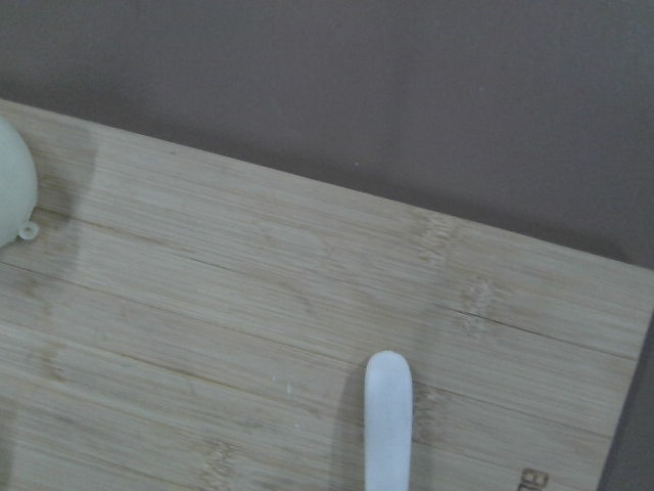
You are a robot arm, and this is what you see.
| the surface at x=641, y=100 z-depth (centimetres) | 18.3 |
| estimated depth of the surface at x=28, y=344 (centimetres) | 19.2 |
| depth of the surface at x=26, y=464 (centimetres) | 19.6 |
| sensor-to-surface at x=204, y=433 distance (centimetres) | 19.0 |
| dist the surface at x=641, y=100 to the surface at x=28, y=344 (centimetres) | 26.1 |
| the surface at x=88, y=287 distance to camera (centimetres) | 18.9 |
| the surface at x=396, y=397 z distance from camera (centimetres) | 17.6 |
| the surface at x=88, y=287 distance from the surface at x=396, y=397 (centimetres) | 12.8 |
